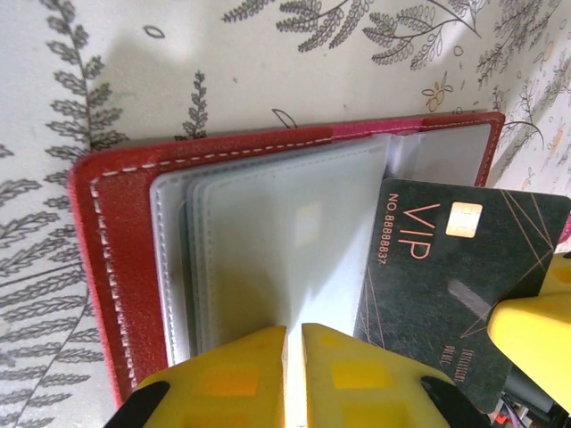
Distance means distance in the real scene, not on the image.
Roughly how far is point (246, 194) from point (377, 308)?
73 mm

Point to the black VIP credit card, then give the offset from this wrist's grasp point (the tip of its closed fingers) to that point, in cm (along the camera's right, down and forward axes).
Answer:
(446, 268), offset (4.9, -1.7, 1.7)

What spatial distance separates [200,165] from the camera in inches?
2.63

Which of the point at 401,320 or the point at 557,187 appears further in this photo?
the point at 557,187

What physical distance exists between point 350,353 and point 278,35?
0.068 metres

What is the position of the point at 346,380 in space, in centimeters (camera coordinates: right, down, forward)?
(1.2, 3.4, 7.1)

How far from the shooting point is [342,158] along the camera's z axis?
0.284ft

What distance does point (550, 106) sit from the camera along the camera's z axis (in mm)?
198

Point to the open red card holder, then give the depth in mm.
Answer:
[111, 242], 60 mm

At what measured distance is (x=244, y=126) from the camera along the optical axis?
0.244ft

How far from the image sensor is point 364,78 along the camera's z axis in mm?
92

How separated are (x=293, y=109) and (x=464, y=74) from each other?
3.14 inches

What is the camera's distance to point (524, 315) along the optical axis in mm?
104

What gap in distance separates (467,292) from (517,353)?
23 mm

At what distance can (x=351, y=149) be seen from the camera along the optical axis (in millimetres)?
88

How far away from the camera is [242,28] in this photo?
0.066 meters

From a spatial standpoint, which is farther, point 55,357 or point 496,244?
point 496,244

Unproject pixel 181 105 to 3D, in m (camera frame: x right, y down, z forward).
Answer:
(-0.020, -0.020, 0.064)

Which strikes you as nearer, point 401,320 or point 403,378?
point 403,378
